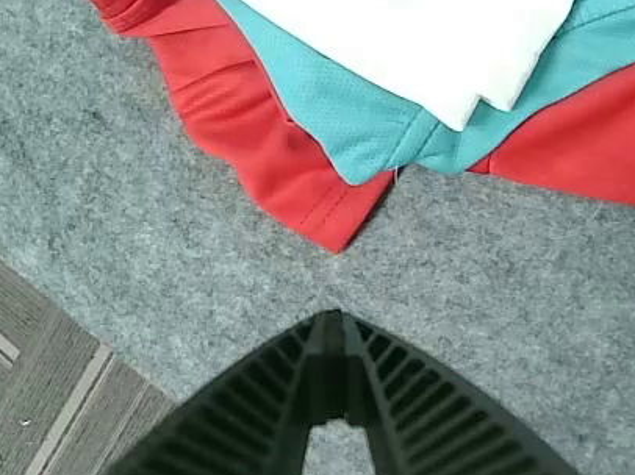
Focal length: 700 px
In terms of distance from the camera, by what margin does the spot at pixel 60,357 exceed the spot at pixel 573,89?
0.938 m
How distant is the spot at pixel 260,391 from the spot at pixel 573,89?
0.159 m
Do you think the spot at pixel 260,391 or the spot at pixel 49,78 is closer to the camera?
the spot at pixel 260,391
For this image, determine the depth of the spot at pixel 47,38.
0.304 m
